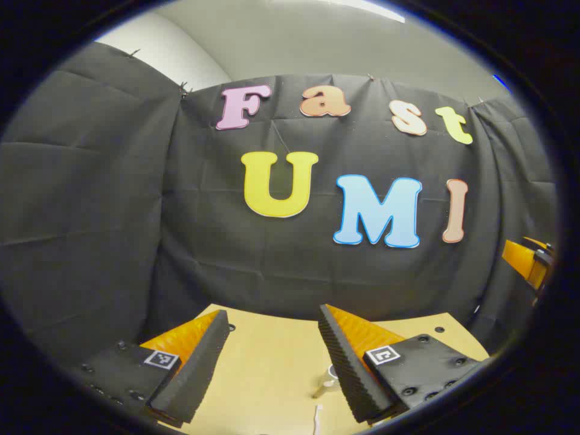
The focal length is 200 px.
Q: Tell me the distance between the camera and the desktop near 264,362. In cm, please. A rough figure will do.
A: 45 centimeters.
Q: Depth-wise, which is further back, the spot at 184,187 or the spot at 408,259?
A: The spot at 184,187.
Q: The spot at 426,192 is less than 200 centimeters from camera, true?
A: Yes.
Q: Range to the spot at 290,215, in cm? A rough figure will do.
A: 91 centimeters.
